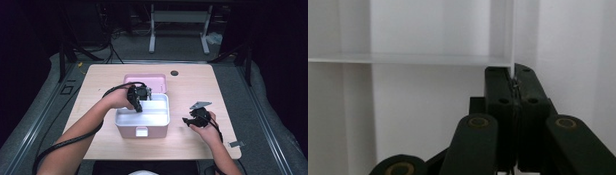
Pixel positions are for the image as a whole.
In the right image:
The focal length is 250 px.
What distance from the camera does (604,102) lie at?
11.1cm

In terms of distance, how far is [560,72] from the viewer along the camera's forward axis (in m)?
0.110

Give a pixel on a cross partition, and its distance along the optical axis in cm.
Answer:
(409,57), 11.2 cm

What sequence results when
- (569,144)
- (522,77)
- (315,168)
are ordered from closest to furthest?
(569,144) → (522,77) → (315,168)

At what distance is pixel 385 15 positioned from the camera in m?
0.112

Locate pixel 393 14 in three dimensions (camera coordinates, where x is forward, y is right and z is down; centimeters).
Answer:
(11.2, -3.1, -3.3)

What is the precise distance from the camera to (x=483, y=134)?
6.4 cm

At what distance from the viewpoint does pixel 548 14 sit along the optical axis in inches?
4.13

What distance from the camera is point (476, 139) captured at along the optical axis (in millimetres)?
63

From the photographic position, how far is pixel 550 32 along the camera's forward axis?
106 mm

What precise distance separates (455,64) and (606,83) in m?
0.070

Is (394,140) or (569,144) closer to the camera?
(569,144)

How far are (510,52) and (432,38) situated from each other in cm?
3.6

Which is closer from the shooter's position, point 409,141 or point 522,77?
point 522,77

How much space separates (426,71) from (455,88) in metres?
0.016

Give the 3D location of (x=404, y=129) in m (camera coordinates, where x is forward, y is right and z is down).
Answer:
(0.123, -0.027, 0.020)

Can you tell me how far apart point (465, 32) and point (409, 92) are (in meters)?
0.038

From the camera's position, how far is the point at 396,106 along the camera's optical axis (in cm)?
12.0
